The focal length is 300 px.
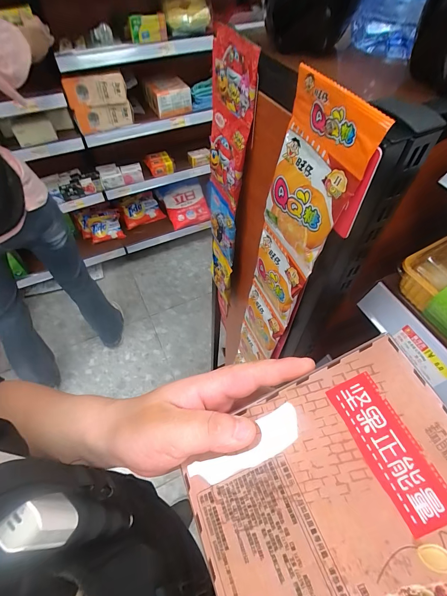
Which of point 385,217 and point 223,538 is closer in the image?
point 223,538

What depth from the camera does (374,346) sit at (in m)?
0.20

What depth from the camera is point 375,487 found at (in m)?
0.17

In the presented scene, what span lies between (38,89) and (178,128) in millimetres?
593

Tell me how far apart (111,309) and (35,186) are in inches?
27.43

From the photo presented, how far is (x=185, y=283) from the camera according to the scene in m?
1.87

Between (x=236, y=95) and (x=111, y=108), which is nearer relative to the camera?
(x=236, y=95)

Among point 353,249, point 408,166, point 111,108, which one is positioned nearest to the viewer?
point 408,166

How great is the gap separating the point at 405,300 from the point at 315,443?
0.23 m

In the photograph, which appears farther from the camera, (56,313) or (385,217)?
(56,313)

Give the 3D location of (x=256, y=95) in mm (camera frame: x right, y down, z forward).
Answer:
(32, -197, 291)

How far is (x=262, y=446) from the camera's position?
0.658 feet

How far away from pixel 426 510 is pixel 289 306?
22.9cm

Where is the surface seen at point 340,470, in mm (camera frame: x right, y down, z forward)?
(70, 103, 179)

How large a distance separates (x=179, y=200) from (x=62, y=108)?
88.2 centimetres

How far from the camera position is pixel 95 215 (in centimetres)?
185.3

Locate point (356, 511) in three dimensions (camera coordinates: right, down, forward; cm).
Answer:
(7.5, 12.0, 16.9)

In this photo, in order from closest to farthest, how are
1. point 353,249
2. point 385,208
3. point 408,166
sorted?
point 408,166
point 385,208
point 353,249

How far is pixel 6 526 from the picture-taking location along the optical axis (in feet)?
0.57

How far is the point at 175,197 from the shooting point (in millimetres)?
1967

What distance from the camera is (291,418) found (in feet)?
0.66

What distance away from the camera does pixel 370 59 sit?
335 mm

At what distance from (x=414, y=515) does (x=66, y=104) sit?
1.56m
